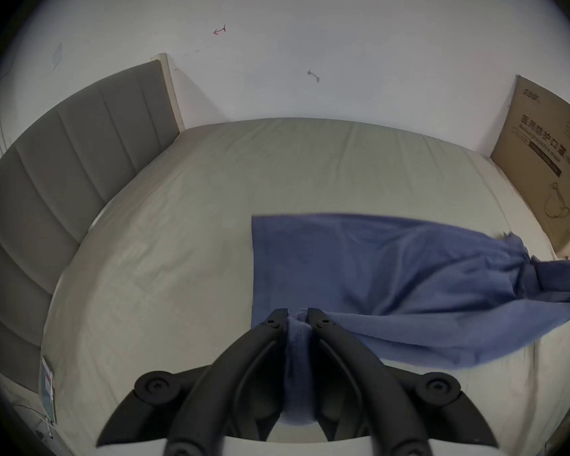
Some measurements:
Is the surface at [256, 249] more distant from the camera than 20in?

nope

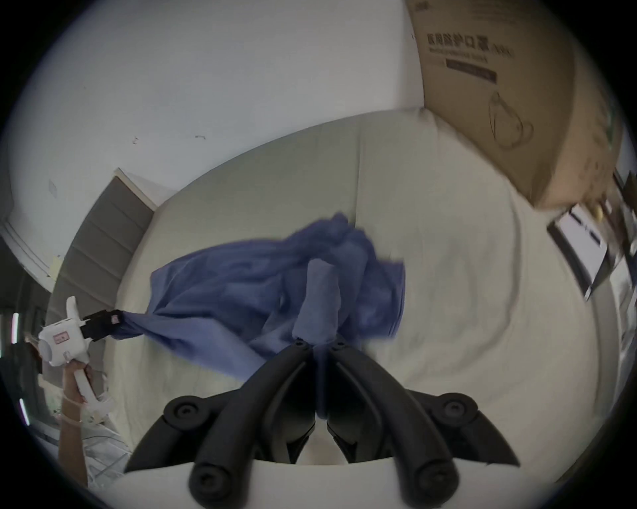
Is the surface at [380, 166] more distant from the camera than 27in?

nope

